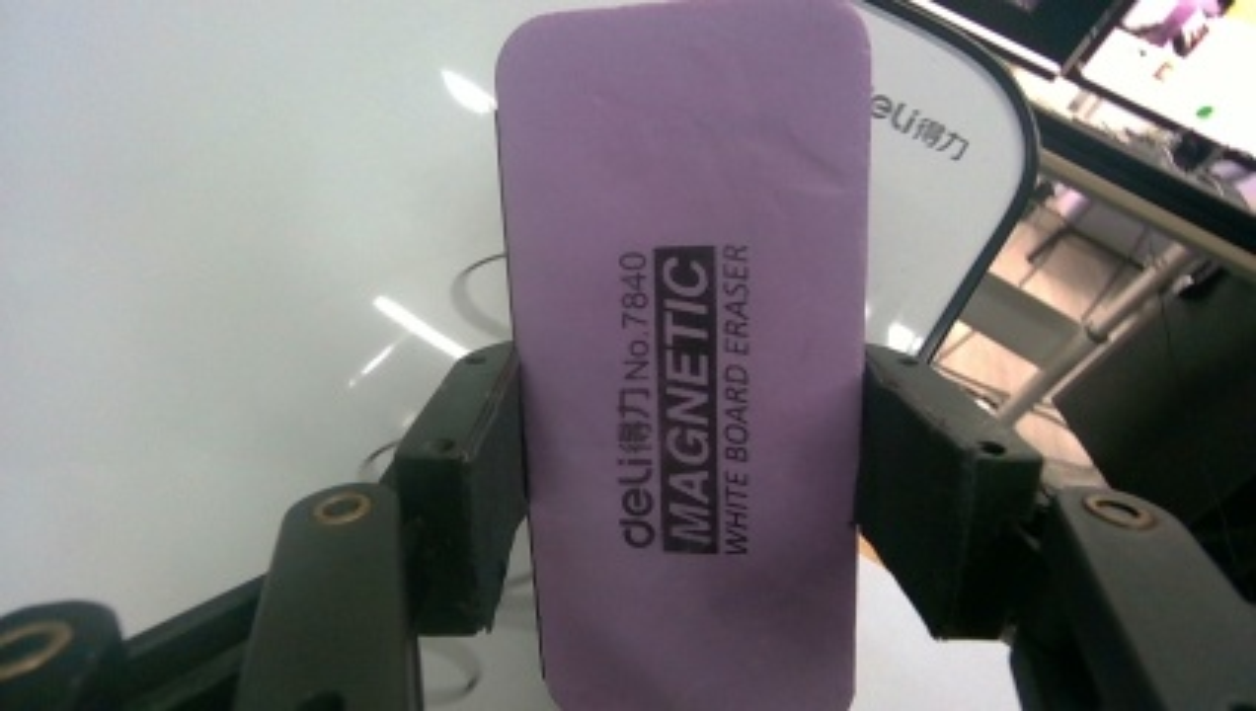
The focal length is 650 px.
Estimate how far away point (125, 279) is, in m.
0.158
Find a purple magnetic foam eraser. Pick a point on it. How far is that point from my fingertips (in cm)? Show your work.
Where the fingertips would meet: at (677, 392), depth: about 11.2 cm
Purple magnetic foam eraser: at (682, 117), depth: about 8.1 cm
Forward = object depth - fingertip depth = 8.1 - 11.2 = -3.1 cm
Right of the fingertips: about -0.2 cm
Down from the fingertips: about -3.6 cm
Total distance = sqrt(forward^2 + right^2 + down^2) = sqrt((-3.1)^2 + (-0.2)^2 + (-3.6)^2) = 4.8 cm
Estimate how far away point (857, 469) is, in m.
0.088
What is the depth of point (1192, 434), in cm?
123.0
